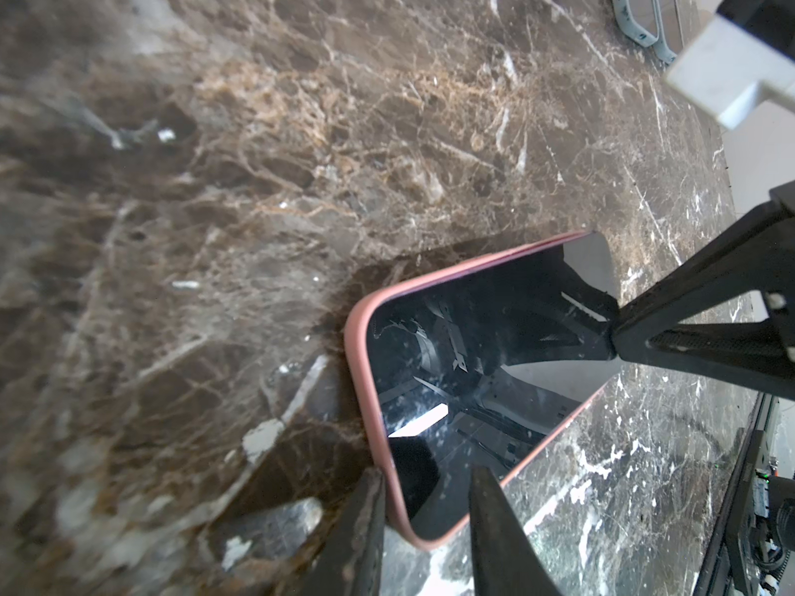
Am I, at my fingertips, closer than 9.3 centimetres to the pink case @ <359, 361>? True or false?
true

